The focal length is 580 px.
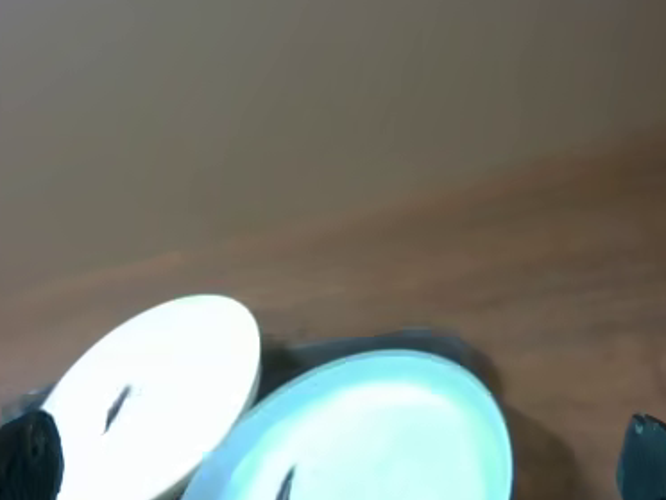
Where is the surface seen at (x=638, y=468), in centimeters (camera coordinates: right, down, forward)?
(4.7, 3.4, 9.0)

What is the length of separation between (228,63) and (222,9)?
0.052 metres

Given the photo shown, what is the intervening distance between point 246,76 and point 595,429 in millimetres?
452

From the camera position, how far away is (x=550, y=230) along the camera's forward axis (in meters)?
0.461

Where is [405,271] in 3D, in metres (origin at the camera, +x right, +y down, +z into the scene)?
(0.061, 0.017, 0.487)

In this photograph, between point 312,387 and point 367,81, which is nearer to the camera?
point 312,387

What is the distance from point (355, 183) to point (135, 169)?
25.6 centimetres

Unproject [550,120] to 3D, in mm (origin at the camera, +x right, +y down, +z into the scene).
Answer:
(212, -126, 556)

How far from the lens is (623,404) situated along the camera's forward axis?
0.301m

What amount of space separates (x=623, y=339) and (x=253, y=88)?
418 millimetres

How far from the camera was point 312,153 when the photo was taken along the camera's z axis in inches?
24.39

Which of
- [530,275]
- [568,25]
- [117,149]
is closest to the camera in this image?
[530,275]

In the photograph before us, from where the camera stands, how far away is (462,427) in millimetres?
306

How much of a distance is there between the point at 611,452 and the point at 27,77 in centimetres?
64.5

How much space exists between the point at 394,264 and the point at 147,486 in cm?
25.8

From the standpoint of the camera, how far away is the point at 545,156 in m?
0.575

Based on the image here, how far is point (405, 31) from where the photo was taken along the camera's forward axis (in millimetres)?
534

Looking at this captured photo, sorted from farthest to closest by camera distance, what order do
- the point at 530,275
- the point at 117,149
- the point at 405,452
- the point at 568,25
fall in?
the point at 117,149 > the point at 568,25 > the point at 530,275 > the point at 405,452

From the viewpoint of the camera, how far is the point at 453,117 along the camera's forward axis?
57.2 centimetres

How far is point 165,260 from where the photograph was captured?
70.2 cm

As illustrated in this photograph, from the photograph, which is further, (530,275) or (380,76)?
(380,76)

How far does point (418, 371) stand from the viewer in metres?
0.338

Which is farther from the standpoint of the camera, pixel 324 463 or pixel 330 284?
pixel 330 284
